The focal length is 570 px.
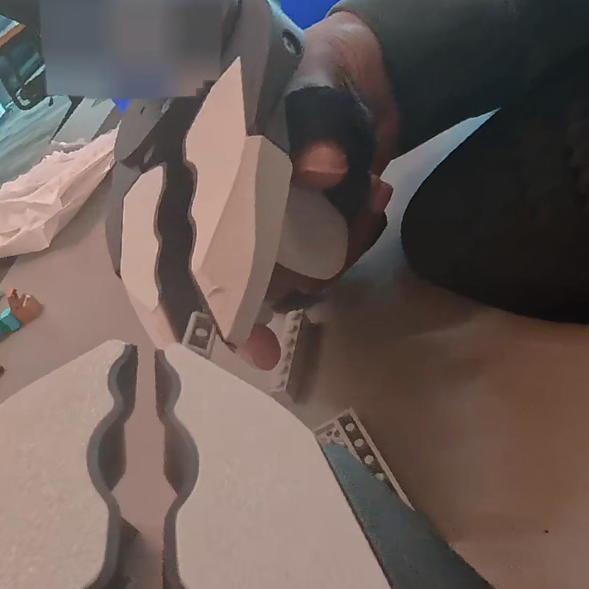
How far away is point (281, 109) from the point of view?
17.7cm

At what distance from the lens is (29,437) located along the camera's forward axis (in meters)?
0.08

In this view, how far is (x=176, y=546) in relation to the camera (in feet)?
0.23

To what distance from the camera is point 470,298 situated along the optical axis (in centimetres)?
25.2

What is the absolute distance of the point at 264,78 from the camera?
172 millimetres

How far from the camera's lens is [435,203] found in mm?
275

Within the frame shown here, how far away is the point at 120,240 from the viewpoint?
0.20m
